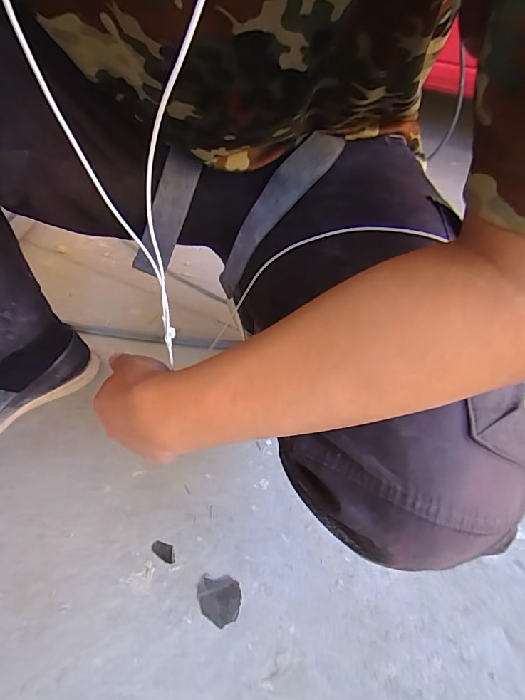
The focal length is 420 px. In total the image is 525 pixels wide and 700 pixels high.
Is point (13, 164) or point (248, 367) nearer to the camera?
point (248, 367)

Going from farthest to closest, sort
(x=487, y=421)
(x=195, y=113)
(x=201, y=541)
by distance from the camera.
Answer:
(x=201, y=541) → (x=195, y=113) → (x=487, y=421)

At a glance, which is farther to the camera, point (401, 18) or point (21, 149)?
point (21, 149)

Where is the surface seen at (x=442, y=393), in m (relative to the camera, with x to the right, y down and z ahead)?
(0.089, 0.022, 0.209)

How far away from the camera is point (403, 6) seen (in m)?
0.216

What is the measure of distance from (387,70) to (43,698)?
22.46 inches

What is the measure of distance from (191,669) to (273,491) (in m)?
0.193

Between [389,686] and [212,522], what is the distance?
0.232m

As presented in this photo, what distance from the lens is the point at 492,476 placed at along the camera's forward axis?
0.233 metres

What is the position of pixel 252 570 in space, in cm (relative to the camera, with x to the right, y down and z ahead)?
(-1.1, 24.1, 45.8)

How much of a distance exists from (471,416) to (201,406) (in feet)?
0.515

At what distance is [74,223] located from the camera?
371 millimetres

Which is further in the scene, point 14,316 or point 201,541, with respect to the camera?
point 201,541

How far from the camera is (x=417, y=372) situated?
0.657 feet

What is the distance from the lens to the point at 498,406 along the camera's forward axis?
24.9cm

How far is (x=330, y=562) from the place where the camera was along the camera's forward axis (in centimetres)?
46.6

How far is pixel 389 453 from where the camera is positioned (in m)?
0.241

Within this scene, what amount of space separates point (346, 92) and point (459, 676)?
20.66 inches

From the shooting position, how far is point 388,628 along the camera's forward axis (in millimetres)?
429

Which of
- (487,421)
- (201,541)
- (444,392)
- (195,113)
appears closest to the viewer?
(444,392)

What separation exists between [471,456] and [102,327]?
0.595 metres

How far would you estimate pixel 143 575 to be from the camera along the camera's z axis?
44.8cm

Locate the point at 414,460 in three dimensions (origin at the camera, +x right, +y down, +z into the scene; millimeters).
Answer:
(85, 61, 233)
